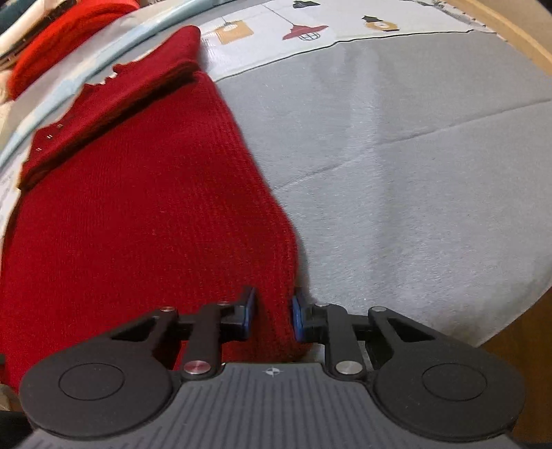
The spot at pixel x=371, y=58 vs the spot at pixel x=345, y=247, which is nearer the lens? the spot at pixel x=345, y=247
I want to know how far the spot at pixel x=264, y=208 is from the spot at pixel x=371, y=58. 25.6 cm
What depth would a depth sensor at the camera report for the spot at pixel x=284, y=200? 19.7 cm
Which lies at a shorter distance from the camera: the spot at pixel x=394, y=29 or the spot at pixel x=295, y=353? the spot at pixel x=295, y=353
